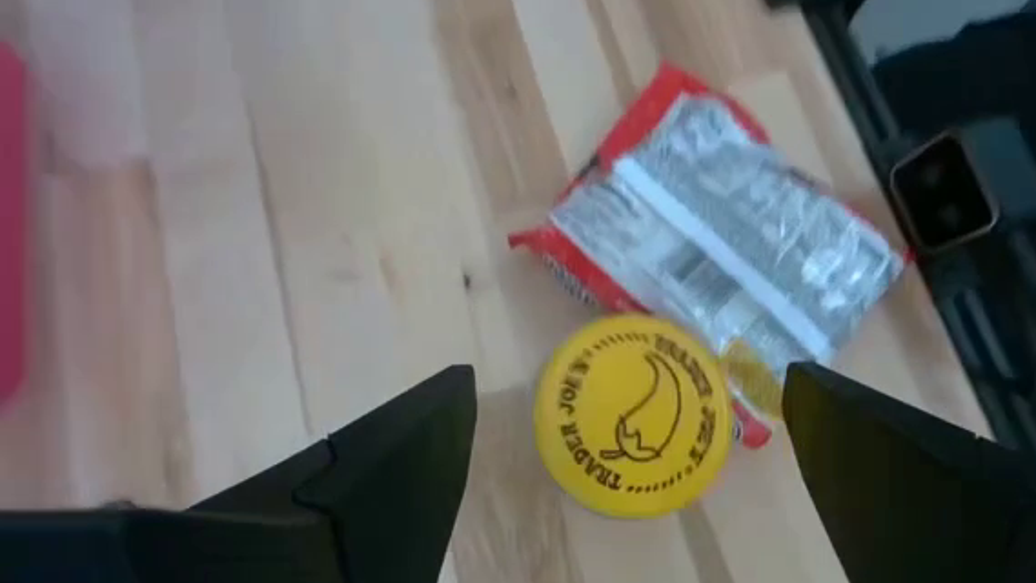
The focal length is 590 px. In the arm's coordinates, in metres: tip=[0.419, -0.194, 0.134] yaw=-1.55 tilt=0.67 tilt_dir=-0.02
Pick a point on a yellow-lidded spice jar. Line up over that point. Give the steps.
Yellow-lidded spice jar: at (634, 416)
Going straight down, the gripper lands at: (626, 410)
Error right in the picture ~ 0.002 m
Error up in the picture ~ -0.002 m
Picture right, in the arm's axes = (cos(yaw), sin(yaw)) = (cos(-1.55), sin(-1.55)) = (0.021, -1.000)
Picture up, in the arm's axes = (-sin(yaw), cos(yaw)) = (1.000, 0.021)
Move = error right * picture right + error up * picture up = 0.002 * (0.021, -1.000) + (-0.002) * (1.000, 0.021) = (-0.002, -0.002) m
New position = tip + move = (0.419, -0.194) + (-0.002, -0.002) = (0.417, -0.196) m
Length of the move = sqrt((-0.002)**2 + (-0.002)**2) = 0.003 m
Lined up before the move (within 0.02 m)? 0.003 < 0.02, so yes
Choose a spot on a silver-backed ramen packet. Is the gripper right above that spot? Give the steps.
Silver-backed ramen packet: at (709, 245)
Going straight down, the gripper lands at: (626, 410)
Error right in the picture ~ 0.040 m
Error up in the picture ~ 0.071 m
Picture right, in the arm's axes = (cos(yaw), sin(yaw)) = (cos(-1.55), sin(-1.55)) = (0.021, -1.000)
Picture up, in the arm's axes = (-sin(yaw), cos(yaw)) = (1.000, 0.021)
Move = error right * picture right + error up * picture up = 0.040 * (0.021, -1.000) + 0.071 * (1.000, 0.021) = (0.072, -0.039) m
New position = tip + move = (0.419, -0.194) + (0.072, -0.039) = (0.491, -0.233) m
Length of the move = sqrt(0.072**2 + (-0.039)**2) = 0.082 m
Lined up (within 0.02 m)? 0.082 >= 0.02, so no
